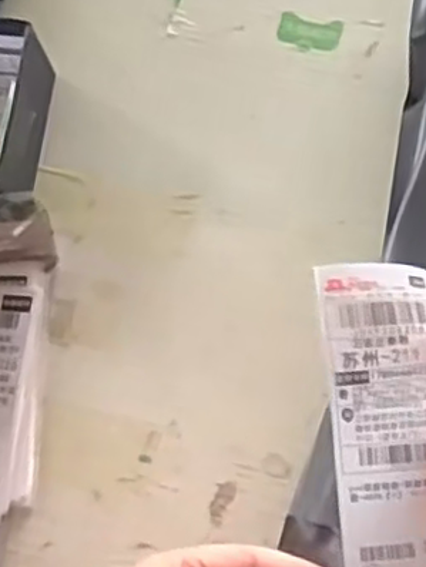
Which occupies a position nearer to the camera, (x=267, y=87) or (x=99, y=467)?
(x=99, y=467)

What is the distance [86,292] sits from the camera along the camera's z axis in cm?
51.8

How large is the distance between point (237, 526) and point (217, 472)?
3.1cm

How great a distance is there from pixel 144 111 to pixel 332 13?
13.6 centimetres

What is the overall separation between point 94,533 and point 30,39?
11.15 inches

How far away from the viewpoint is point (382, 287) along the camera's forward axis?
32.1 cm

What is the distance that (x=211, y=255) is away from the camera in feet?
1.705

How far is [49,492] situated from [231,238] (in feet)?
0.581

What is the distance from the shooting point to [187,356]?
0.504m

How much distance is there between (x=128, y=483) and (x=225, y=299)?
0.117 metres

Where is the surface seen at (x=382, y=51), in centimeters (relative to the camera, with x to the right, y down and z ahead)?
(10.6, -14.5, 53.5)

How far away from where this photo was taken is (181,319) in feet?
1.674

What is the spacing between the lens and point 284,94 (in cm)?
53.7

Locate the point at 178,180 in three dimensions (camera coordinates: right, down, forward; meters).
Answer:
(-0.021, -0.064, 0.534)

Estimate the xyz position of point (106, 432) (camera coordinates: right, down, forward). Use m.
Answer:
(-0.060, 0.084, 0.496)

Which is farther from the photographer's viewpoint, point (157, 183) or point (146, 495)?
point (157, 183)

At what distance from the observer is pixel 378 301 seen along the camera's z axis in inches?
12.74

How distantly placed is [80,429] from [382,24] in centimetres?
31.0

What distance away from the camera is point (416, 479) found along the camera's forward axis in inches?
12.54

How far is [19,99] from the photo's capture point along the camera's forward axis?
50.0 centimetres
